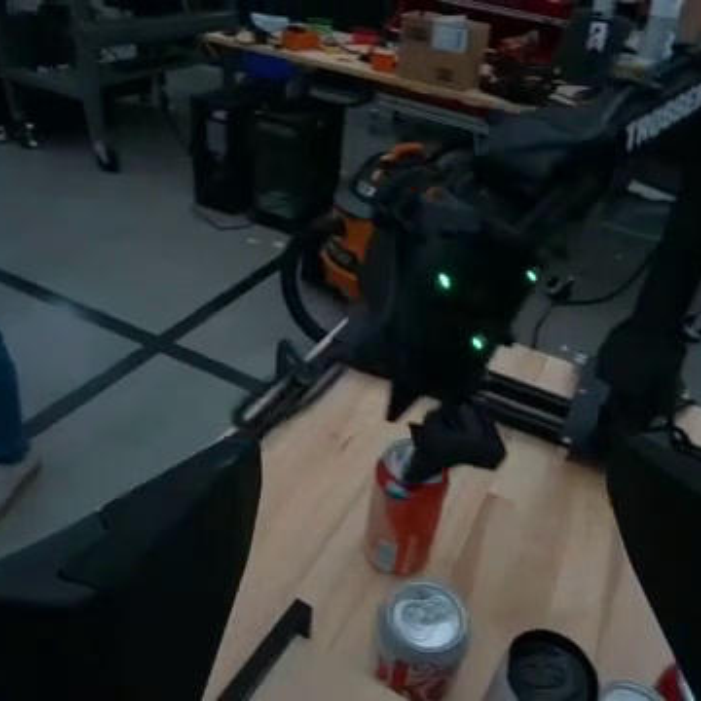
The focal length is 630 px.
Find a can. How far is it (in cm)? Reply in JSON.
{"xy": [421, 620], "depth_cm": 41.6}
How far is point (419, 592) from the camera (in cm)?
43.4
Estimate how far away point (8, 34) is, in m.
3.315
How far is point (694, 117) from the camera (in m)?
0.447
